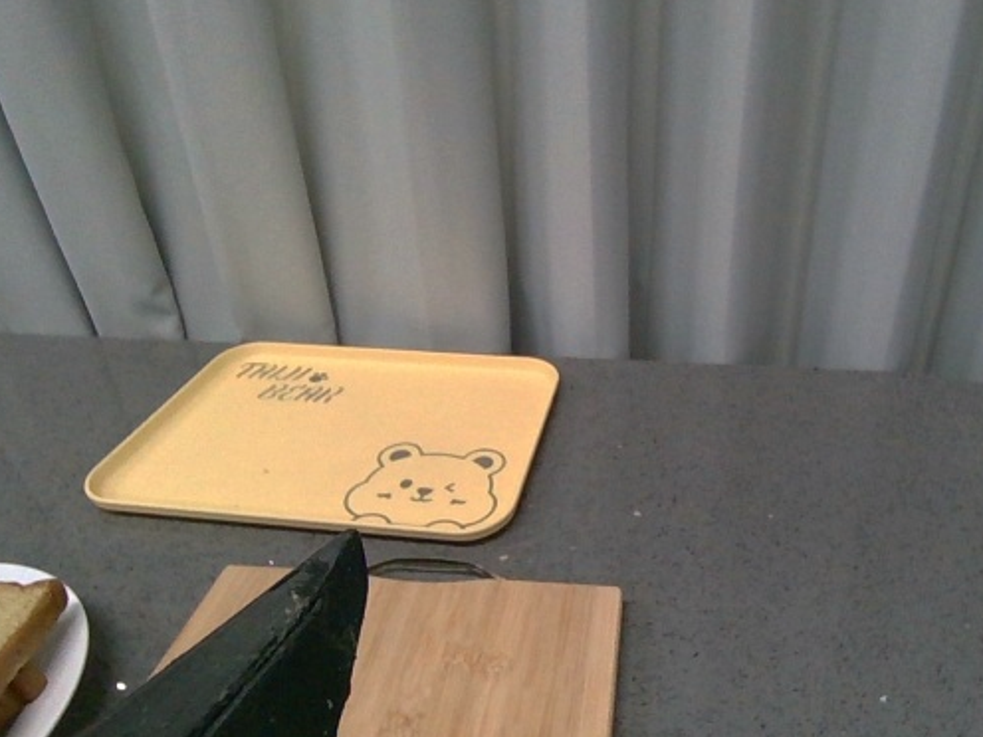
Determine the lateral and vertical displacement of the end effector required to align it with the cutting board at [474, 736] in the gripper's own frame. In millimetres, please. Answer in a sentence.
The move is 72 mm left and 262 mm down.
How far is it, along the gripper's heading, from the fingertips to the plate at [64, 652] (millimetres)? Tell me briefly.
About 204 mm.
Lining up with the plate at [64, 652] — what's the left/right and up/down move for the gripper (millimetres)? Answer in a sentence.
That's 294 mm left and 261 mm down.
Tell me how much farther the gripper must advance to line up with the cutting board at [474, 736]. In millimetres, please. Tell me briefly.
158 mm ahead.
